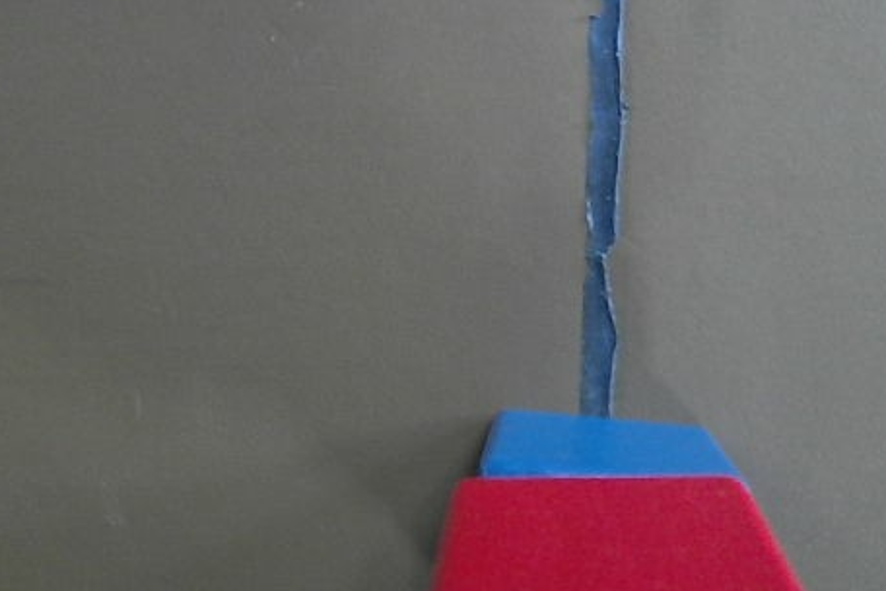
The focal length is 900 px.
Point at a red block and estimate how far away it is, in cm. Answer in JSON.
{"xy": [552, 564], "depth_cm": 12.9}
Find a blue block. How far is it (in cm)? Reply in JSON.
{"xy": [513, 453], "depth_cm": 17.8}
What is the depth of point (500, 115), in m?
0.22
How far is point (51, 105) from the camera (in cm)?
21.8
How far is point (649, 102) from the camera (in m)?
0.22
